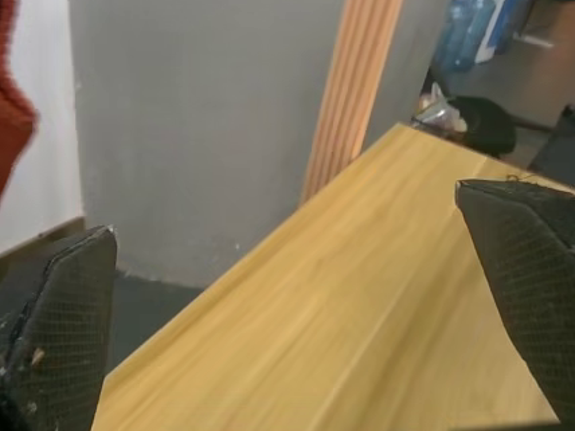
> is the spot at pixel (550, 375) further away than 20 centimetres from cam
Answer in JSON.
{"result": false}
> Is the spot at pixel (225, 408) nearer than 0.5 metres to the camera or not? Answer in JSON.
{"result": true}
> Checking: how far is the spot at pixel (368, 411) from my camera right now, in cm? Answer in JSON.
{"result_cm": 28.3}
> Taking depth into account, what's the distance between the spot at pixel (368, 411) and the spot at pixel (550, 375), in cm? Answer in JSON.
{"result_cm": 21.7}
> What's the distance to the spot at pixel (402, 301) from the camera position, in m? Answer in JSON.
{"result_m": 0.364}
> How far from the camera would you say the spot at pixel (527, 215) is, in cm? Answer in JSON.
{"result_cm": 8.4}
